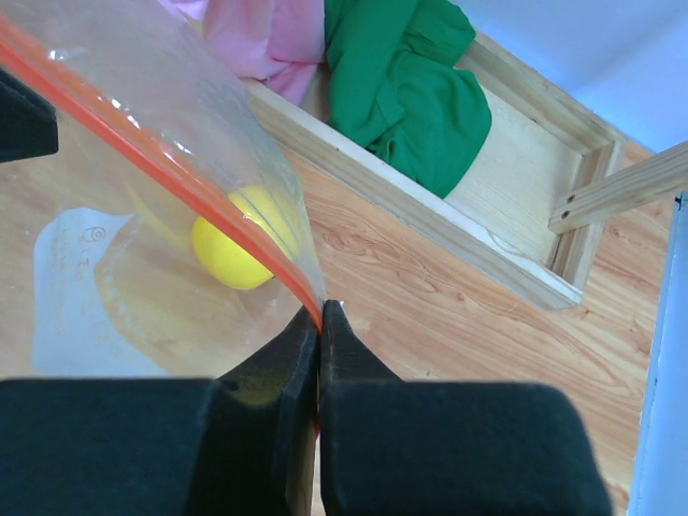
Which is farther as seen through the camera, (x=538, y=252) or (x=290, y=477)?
(x=538, y=252)

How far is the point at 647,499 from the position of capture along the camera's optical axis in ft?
1.495

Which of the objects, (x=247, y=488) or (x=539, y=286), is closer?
(x=247, y=488)

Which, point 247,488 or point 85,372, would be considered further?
point 85,372

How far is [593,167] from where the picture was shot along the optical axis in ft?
1.670

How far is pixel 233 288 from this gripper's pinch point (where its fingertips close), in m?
0.220

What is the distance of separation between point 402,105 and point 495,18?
0.742 feet

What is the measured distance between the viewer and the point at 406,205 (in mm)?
413

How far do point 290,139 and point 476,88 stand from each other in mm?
231

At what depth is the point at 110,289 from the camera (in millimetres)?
348

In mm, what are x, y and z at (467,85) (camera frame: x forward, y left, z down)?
(478, -145, -195)

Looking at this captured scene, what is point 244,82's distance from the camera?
37.1 cm

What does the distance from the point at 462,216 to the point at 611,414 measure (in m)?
0.292

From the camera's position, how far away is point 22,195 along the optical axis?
0.347m

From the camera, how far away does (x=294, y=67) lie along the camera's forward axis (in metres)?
0.426

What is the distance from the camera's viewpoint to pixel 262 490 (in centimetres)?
5.5

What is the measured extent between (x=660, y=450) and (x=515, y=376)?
0.205m

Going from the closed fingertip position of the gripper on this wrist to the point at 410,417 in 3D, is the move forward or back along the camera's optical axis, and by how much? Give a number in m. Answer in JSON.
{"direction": "back", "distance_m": 0.117}

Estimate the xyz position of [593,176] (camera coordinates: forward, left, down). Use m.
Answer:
(0.499, -0.304, -0.094)

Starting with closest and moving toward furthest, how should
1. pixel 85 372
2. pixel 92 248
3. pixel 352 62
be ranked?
1. pixel 85 372
2. pixel 92 248
3. pixel 352 62

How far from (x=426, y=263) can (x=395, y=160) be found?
0.115 meters

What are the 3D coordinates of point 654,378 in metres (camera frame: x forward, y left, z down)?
(0.501, -0.380, 0.150)

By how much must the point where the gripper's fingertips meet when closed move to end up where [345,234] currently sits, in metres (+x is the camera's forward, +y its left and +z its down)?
(0.274, -0.011, -0.040)

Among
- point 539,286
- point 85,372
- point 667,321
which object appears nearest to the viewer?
point 85,372

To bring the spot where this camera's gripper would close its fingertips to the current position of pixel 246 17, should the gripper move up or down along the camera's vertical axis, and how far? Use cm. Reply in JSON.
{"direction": "up", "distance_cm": 18.7}

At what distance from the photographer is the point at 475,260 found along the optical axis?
1.457 ft

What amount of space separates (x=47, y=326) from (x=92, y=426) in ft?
1.214
